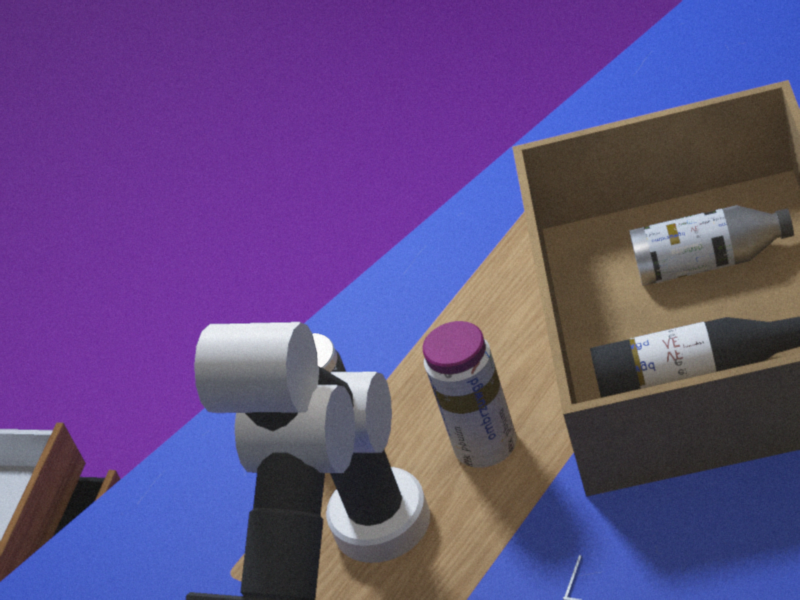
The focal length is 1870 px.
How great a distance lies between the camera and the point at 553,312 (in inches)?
71.68

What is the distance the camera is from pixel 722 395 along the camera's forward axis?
5.639ft

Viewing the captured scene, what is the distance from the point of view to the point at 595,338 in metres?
1.944

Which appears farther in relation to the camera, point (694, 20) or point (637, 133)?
point (694, 20)

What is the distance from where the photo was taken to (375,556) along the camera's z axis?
1794mm

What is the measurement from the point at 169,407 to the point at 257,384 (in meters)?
1.886

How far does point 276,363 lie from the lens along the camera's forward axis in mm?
1503

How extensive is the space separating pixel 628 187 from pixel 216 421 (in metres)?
0.516

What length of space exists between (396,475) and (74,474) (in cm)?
108.9

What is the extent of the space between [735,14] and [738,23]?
19mm

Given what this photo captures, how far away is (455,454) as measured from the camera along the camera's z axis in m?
1.866

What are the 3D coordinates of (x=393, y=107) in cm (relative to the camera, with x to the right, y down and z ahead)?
(-1.3, -39.5, 384.0)

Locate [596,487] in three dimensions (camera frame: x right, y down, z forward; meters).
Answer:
(0.188, 0.179, 1.792)

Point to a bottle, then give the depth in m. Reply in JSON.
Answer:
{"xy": [706, 242], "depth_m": 1.933}

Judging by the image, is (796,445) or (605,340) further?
(605,340)

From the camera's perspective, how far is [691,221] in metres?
1.946

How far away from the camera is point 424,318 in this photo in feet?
6.671
